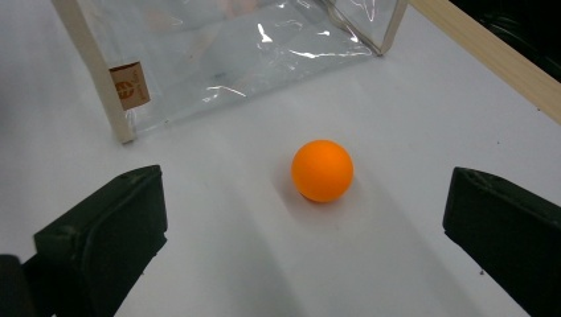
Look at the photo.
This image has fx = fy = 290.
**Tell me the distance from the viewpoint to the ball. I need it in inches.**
About 6.7 in

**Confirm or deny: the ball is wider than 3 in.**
Nope

